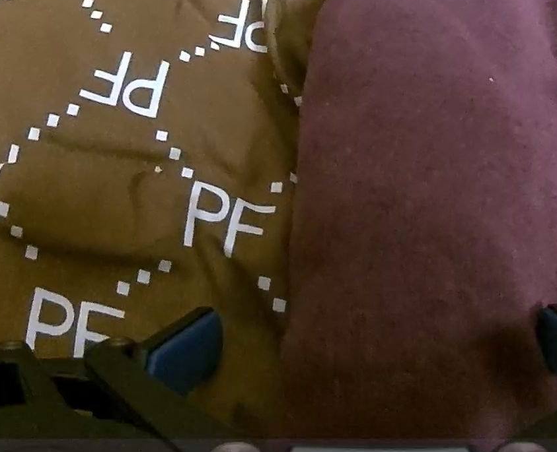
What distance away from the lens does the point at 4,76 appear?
6.65 inches

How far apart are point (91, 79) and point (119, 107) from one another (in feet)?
0.058

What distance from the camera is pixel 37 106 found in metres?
0.170

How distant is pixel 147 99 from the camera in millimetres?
188

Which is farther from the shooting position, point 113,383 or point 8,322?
point 8,322

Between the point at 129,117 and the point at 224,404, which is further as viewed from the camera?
the point at 129,117

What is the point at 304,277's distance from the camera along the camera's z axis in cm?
15.4

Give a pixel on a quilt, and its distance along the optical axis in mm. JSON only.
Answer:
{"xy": [63, 107], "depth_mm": 174}

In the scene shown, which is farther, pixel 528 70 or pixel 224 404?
pixel 528 70

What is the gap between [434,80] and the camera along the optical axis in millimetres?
155

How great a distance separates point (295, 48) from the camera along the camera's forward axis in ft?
0.697

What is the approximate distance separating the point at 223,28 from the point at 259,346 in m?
0.141

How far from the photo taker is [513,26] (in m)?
0.186

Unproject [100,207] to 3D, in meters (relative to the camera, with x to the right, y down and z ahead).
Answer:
(-0.064, -0.006, 0.166)

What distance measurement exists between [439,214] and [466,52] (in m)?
0.068

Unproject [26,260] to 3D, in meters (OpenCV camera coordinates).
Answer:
(-0.087, 0.013, 0.152)

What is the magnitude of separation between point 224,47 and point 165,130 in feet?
0.171

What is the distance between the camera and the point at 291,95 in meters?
0.210
